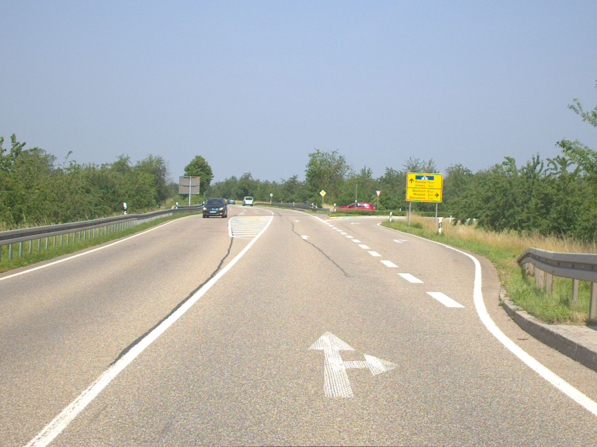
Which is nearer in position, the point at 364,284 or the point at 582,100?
the point at 364,284

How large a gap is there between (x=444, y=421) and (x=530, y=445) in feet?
2.90

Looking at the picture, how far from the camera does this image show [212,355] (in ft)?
38.9

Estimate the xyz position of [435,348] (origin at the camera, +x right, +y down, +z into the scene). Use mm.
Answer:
(1372, 1247, 12754)

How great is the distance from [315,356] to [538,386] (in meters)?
2.44

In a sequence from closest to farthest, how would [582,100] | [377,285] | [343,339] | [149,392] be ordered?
[149,392], [343,339], [377,285], [582,100]

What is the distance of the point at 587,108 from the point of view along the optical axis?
32786 millimetres

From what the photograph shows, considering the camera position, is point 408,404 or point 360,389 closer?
point 408,404

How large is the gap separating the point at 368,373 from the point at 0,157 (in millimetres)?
49866

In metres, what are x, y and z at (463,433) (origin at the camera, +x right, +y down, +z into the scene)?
(1.07, 1.35, 8.24)

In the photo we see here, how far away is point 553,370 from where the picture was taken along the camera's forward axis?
1133 centimetres

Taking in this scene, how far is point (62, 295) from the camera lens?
18927 millimetres

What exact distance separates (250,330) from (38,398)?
4941mm

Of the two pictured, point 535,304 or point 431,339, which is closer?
point 431,339

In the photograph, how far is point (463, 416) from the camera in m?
8.90

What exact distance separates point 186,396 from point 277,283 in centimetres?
1237

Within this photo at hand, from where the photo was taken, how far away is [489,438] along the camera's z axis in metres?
8.03

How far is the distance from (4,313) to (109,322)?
1770 millimetres

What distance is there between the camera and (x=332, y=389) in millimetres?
9905

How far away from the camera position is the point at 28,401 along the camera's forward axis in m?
9.14

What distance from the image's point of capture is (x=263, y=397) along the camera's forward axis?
374 inches

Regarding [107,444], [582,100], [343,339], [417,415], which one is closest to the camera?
[107,444]

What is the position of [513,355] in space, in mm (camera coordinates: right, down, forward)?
(2079, 1268, 12304)
